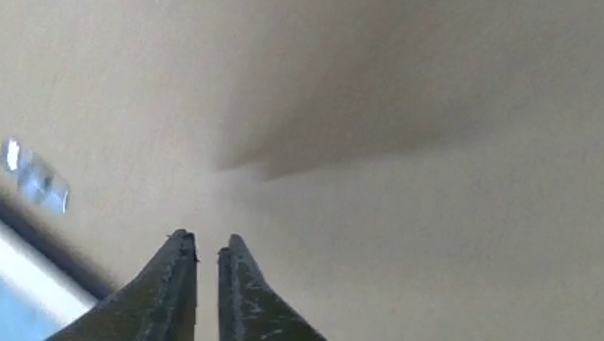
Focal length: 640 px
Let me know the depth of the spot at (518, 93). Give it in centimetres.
About 15.3 cm.
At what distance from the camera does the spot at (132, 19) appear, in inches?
I'd say 5.9 in.
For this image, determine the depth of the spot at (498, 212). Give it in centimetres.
I'd say 16.8 cm.
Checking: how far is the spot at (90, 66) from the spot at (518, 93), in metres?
That's roughly 0.104 m.
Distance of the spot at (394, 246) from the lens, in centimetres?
Roughly 17.7 cm.
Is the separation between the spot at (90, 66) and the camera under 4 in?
no
